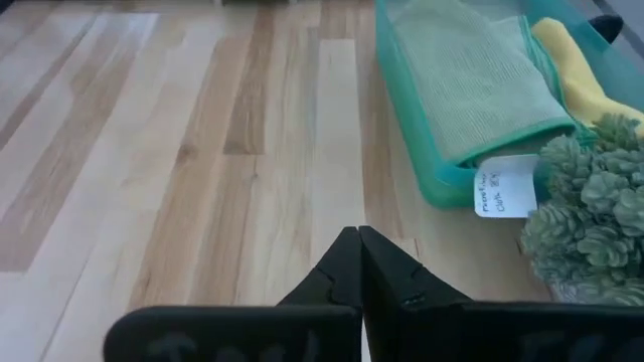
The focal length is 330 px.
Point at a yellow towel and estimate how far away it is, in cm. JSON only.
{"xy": [589, 105], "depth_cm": 26.1}
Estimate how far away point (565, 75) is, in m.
0.286
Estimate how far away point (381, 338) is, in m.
0.074
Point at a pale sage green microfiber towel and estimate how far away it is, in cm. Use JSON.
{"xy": [493, 107], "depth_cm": 23.6}
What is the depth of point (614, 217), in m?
0.148
